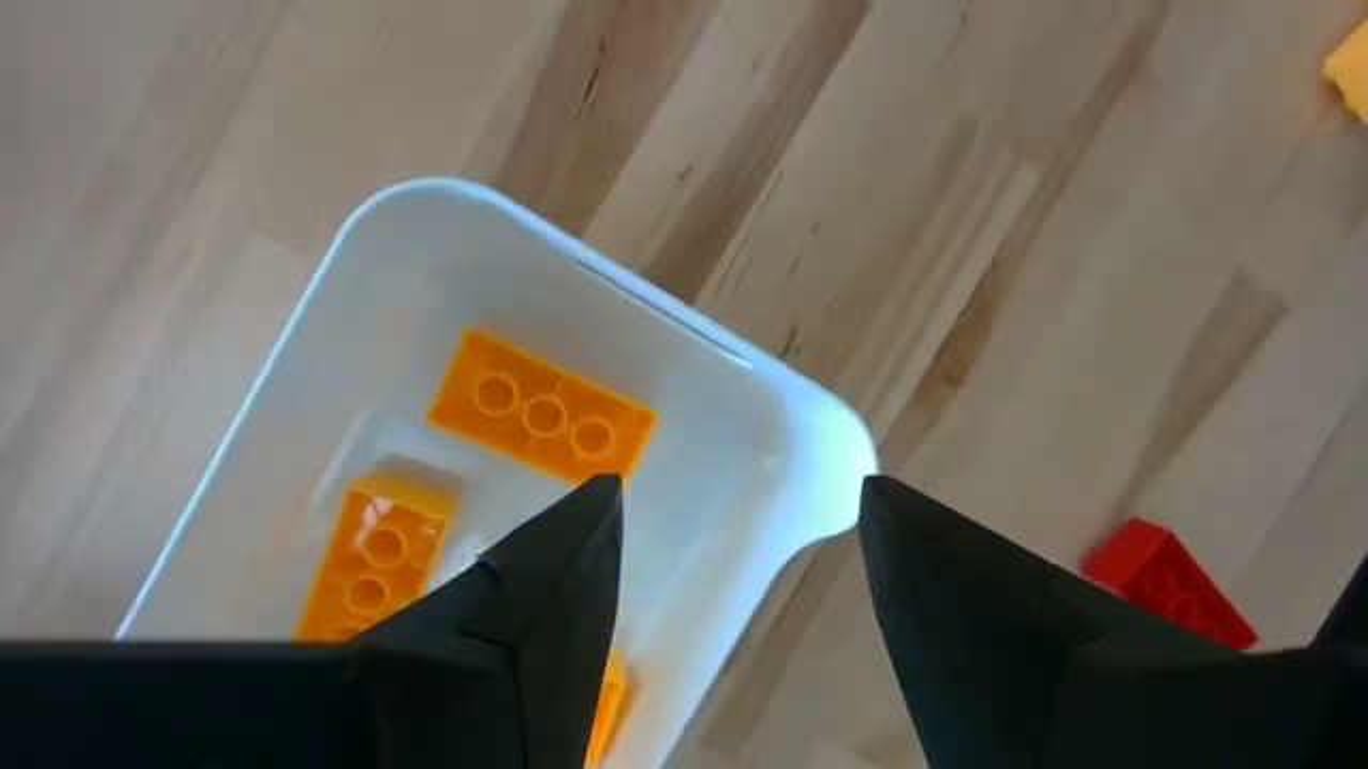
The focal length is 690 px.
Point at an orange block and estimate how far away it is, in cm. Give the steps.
Location: (529, 409)
Edge pixels: (446, 372), (636, 461)
Apparent size = √((636 − 446)² + (461 − 372)²) = 210 px
Actual size ≈ 6.5 cm
Depth = focal length × actual size / apparent size = 690 × 6.5 / 210 = 21.4 cm
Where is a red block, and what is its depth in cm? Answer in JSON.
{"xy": [1142, 565], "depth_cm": 26.3}
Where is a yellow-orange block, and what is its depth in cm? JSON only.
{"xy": [620, 682], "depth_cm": 24.6}
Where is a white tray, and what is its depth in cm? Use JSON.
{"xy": [449, 263], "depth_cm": 22.8}
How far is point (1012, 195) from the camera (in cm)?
25.7
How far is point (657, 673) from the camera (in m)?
0.252
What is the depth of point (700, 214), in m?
0.239
